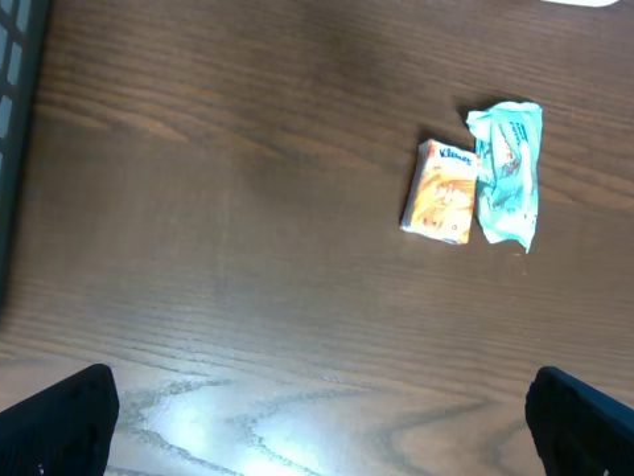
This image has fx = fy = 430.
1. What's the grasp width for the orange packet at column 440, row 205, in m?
0.048 m
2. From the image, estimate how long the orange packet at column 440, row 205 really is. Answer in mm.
74 mm
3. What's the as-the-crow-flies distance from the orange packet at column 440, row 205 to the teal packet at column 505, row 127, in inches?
3.2 in
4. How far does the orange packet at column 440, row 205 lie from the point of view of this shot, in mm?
333 mm
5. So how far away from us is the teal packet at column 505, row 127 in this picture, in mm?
337 mm
